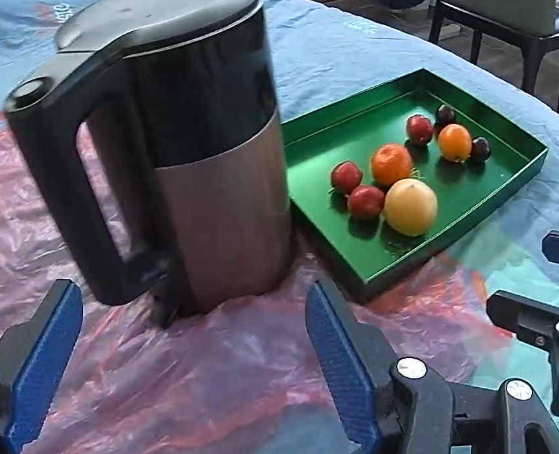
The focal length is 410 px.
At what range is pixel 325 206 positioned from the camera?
1.311ft

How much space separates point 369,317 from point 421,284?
0.061 m

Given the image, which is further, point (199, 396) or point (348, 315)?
point (199, 396)

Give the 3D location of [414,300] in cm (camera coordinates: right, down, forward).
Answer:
(10.8, 5.8, 30.7)

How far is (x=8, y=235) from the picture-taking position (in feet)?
1.198

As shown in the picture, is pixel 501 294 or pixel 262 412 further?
pixel 262 412

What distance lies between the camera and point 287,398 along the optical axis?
0.854 feet

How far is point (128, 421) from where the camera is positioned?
0.836ft

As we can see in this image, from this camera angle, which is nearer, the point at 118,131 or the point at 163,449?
the point at 118,131

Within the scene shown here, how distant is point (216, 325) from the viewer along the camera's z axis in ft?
0.973

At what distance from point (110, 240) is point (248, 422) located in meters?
0.153

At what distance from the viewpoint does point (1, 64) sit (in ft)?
2.505

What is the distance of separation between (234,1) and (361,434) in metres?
0.203

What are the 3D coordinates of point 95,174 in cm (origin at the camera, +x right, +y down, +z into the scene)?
(-20.6, -5.8, 42.1)

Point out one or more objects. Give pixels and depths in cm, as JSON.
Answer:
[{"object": "tall black-and-steel kettle", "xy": [189, 145], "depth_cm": 21.5}]

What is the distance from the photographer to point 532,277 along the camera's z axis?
0.321 meters

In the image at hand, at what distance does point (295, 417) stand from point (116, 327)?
0.162 metres

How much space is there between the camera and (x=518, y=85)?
1482 millimetres
